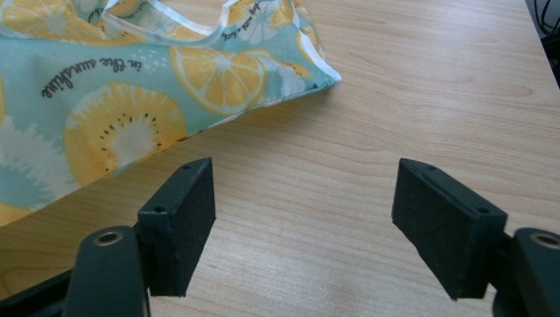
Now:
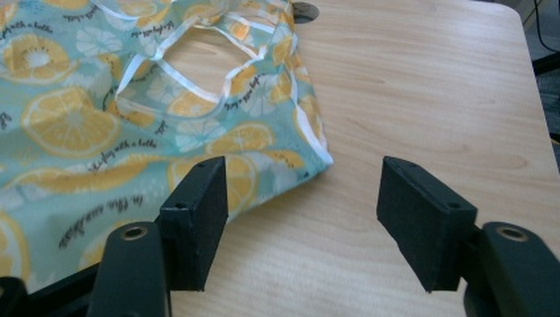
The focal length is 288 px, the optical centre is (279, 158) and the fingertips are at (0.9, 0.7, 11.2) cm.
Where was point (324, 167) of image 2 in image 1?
[332, 82]
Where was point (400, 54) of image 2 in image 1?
[400, 0]
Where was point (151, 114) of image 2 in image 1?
[142, 36]
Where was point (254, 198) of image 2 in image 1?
[262, 97]
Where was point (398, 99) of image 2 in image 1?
[400, 37]
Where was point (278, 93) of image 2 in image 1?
[280, 16]
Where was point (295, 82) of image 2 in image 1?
[296, 13]
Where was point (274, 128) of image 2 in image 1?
[275, 53]
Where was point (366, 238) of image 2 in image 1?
[377, 155]
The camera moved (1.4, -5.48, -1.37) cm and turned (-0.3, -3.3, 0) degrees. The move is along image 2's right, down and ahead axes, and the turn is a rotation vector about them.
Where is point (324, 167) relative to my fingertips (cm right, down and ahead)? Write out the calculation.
Match in image 1: (332, 82)
Lens distortion: small
Corrected for the turn = (332, 82) rotated by (0.3, 3.3, 0) degrees = (349, 79)
Shift in y = 79 - 167 = -88 px
Pixels from centre = 79 - 158 = -79 px
Depth = (focal length * move down - pixels from centre * move ahead) / shift = (288 * (-5.48) - (-79) * (-1.37)) / (-88) = (-1578.24 - 108.23) / (-88) = -1686.47 / (-88) = 19.2 cm
Right of the camera = (x - centre x) * depth / focal length = (324 - 279) * 19.2 / 288 = 3.0 cm
Down from the camera = (y - centre y) * depth / focal length = (167 - 158) * 19.2 / 288 = 0.6 cm
From the fingertips = (right, down, depth) - fingertips = (3.0, 0.6, 19.2) - (0.9, 0.7, 11.2) = (2.1, -0.1, 8.0) cm
Would closing now pinch that exact spot? no
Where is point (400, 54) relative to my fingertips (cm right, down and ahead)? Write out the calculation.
Match in image 1: (400, 0)
Lens distortion: small
Corrected for the turn = (400, 0) rotated by (0.3, 3.3, 0) degrees = (420, -6)
Shift in y = -6 - 54 = -60 px
Pixels from centre = -6 - 158 = -164 px
Depth = (focal length * move down - pixels from centre * move ahead) / shift = (288 * (-5.48) - (-164) * (-1.37)) / (-60) = (-1578.24 - 224.68) / (-60) = -1802.92 / (-60) = 30.0 cm
Right of the camera = (x - centre x) * depth / focal length = (400 - 279) * 30.0 / 288 = 12.6 cm
Down from the camera = (y - centre y) * depth / focal length = (54 - 158) * 30.0 / 288 = -10.8 cm
From the fingertips = (right, down, depth) - fingertips = (12.6, -10.8, 30.0) - (0.9, 0.7, 11.2) = (11.7, -11.5, 18.8) cm
Would closing now pinch that exact spot? no
